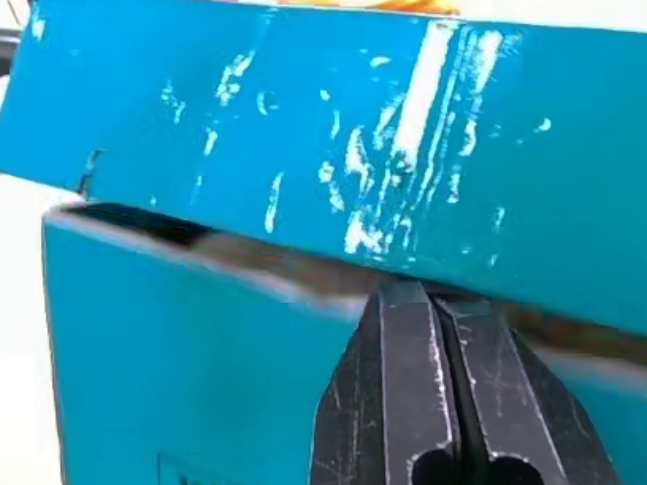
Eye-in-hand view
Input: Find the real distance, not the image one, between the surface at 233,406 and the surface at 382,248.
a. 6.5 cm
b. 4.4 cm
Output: b
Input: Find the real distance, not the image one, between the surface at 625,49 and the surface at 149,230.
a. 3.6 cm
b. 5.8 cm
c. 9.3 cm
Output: c
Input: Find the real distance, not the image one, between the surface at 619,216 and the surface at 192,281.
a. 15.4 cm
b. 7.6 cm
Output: b
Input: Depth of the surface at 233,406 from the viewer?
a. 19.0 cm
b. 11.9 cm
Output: b
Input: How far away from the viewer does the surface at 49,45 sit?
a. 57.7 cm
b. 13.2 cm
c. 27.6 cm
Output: b
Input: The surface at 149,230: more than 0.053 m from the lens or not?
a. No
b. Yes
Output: b
